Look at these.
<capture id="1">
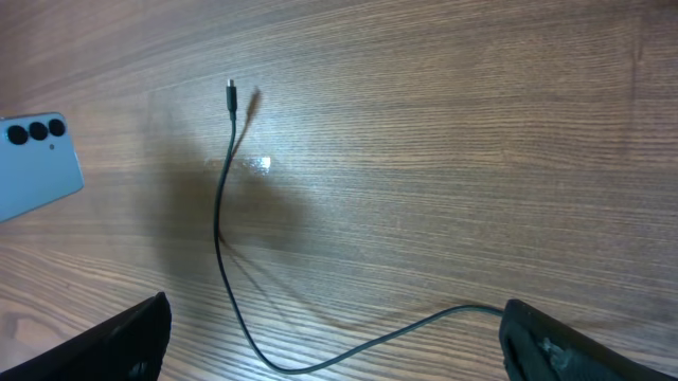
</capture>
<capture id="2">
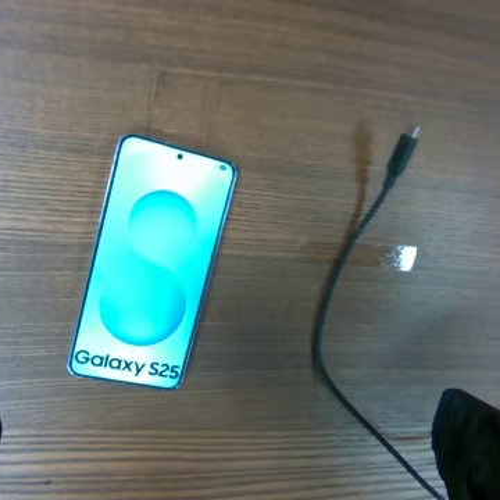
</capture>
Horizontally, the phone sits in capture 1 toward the left.
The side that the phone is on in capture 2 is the left.
